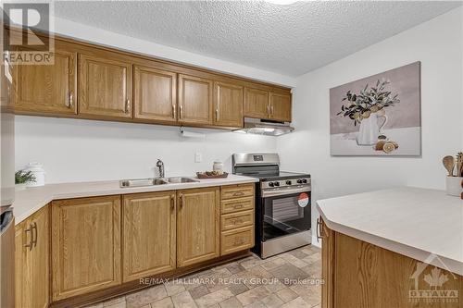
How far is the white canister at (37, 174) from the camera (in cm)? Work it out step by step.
Edges: (35, 162), (35, 186)
True size across the view ≈ 21.1 cm
Size in pixels = 186 - 162 = 24 px
Focal length ≈ 200 px
Depth = focal length · true size / size in pixels = 200 · 21.1 / 24 = 175.8 cm
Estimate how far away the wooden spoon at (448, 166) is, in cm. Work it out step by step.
Edges: (449, 155), (449, 176)
True size across the view ≈ 15.8 cm
Size in pixels = 176 - 155 = 21 px
Depth = focal length · true size / size in pixels = 200 · 15.8 / 21 = 150.5 cm
